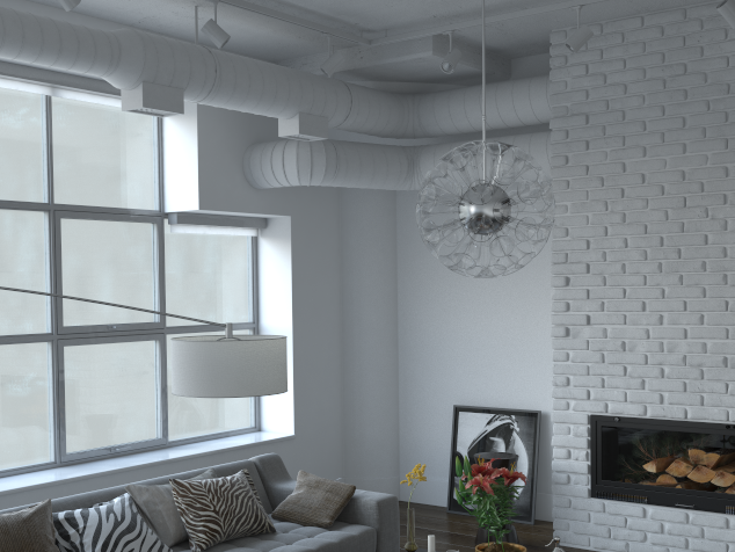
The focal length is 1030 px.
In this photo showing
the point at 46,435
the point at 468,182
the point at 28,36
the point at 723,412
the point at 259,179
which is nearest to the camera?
the point at 468,182

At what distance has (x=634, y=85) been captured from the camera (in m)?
6.23

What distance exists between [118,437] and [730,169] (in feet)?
73.7

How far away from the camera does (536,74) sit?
724 cm

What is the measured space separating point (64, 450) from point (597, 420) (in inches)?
128

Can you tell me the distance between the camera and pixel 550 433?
7.17 m

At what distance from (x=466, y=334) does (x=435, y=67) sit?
6.34 feet

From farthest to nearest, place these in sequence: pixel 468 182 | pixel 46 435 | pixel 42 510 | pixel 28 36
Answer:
pixel 46 435, pixel 28 36, pixel 42 510, pixel 468 182

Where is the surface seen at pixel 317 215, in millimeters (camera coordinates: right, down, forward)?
(-374, -447, 7607)

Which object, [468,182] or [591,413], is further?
[591,413]

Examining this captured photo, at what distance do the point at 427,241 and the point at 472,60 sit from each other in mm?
3055

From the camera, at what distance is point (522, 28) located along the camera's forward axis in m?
6.49

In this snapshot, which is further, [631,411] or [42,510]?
[631,411]

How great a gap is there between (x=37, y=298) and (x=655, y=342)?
66.6 feet

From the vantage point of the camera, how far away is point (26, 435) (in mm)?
23656

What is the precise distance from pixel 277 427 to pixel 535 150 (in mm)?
2666

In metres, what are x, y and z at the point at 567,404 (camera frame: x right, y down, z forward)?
(1.24, 0.80, 6.47)

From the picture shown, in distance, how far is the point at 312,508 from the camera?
535cm

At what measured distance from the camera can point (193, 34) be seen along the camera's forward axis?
6380mm

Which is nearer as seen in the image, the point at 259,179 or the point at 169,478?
the point at 169,478

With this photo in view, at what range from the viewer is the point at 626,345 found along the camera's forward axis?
6.25 meters

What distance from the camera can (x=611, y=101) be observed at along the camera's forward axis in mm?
6311

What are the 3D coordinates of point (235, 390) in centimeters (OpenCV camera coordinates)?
(-46, 40, 358)
